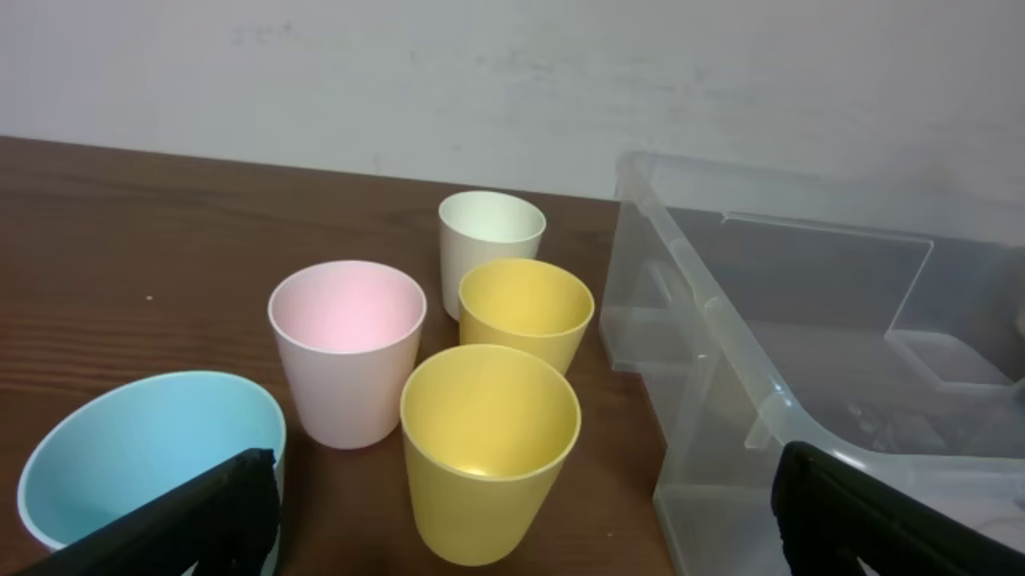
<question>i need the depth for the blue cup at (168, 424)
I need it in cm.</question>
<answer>21 centimetres</answer>
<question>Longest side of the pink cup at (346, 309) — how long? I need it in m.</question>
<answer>0.10 metres</answer>
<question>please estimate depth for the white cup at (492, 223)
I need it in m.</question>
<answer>0.39 metres</answer>
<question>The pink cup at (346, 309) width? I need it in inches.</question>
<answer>3 inches</answer>
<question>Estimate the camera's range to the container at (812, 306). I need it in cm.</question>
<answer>45 centimetres</answer>
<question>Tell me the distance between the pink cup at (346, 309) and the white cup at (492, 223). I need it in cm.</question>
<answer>14 centimetres</answer>
